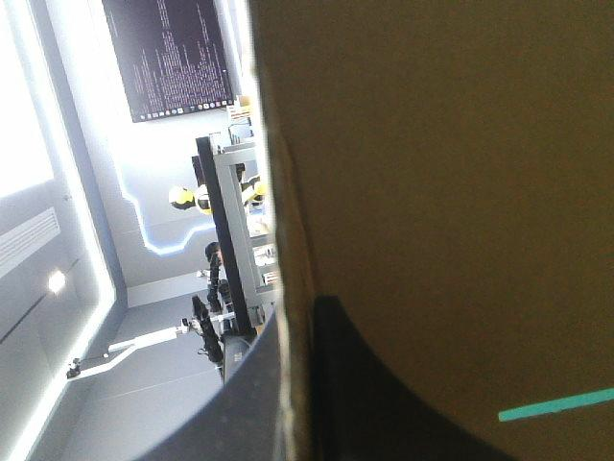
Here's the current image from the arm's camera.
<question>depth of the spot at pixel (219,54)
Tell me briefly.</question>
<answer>Approximately 3.88 m.</answer>
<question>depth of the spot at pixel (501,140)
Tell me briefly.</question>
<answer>Approximately 0.17 m.</answer>
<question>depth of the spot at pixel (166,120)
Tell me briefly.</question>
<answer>Approximately 4.03 m.</answer>
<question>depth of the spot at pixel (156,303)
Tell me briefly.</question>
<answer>Approximately 4.42 m.</answer>
